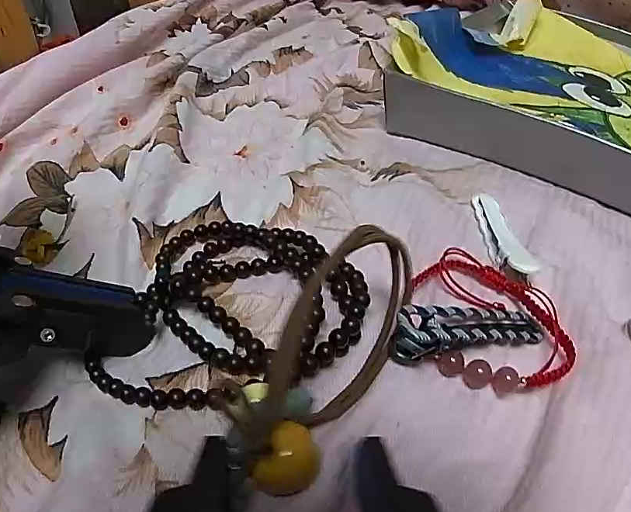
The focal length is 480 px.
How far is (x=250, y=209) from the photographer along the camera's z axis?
7.99 inches

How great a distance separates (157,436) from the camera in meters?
0.121

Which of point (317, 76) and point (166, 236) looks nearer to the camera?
point (166, 236)

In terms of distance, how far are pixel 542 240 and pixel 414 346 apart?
0.080m

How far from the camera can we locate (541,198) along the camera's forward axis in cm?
19.5

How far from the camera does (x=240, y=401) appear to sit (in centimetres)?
12.0

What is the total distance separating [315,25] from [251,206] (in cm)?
29.4

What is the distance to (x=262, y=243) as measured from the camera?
18.1 centimetres

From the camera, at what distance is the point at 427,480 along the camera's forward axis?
110 mm

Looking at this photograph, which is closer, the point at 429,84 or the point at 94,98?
the point at 429,84

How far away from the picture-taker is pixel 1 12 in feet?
1.125

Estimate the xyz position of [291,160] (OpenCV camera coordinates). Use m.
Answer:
(-0.011, -0.047, 0.230)

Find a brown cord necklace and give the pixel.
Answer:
[379,301]

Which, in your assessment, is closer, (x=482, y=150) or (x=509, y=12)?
(x=482, y=150)

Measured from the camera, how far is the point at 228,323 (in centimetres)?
15.0

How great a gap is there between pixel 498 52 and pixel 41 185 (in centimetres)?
33.4

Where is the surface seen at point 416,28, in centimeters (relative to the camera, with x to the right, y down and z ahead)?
(6.1, -13.9, 26.0)

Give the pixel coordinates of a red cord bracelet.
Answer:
[567, 355]

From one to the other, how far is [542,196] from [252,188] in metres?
0.130
